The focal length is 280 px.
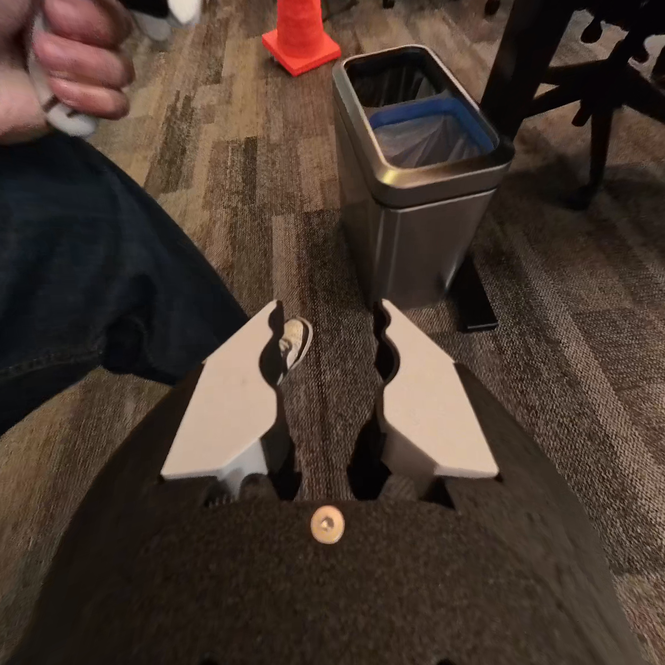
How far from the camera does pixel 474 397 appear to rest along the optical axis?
0.262 feet

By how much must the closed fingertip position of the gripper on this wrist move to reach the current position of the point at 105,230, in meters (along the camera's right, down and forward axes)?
(-0.205, -0.078, 0.101)

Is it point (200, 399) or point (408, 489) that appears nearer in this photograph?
point (408, 489)

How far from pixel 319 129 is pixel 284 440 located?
4.561 feet

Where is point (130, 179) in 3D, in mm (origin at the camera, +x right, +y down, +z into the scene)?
(-222, -168, 306)

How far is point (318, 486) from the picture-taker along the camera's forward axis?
0.58 m

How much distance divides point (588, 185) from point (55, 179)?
3.778 feet

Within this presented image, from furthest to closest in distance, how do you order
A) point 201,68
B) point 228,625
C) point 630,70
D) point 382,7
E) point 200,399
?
point 382,7, point 201,68, point 630,70, point 200,399, point 228,625

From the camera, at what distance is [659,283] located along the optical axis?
71.2cm

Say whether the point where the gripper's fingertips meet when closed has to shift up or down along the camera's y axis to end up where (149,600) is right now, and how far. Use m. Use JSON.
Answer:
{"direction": "down", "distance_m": 0.055}

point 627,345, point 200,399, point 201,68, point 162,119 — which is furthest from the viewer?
point 201,68

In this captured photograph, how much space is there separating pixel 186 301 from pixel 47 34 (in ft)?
0.77

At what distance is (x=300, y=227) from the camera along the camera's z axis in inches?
36.02

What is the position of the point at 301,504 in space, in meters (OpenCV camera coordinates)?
(-0.006, 0.032, 0.052)

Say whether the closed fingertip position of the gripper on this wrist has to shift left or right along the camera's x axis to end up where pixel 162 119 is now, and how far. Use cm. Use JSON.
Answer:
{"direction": "left", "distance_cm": 78.8}

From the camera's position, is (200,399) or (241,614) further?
(200,399)

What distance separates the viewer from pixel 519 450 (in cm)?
6.6

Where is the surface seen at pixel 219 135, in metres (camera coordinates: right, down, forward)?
(-0.486, -0.848, 1.199)

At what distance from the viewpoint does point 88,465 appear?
2.078 ft

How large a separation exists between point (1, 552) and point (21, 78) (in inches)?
34.72

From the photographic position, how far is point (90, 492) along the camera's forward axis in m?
0.06

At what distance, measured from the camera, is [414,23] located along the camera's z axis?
153.3 cm

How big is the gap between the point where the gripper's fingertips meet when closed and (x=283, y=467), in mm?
545

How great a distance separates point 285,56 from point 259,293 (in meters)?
1.35

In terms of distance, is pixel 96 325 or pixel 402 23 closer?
pixel 96 325

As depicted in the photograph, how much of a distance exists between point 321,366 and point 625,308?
0.77 m

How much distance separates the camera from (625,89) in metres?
0.79
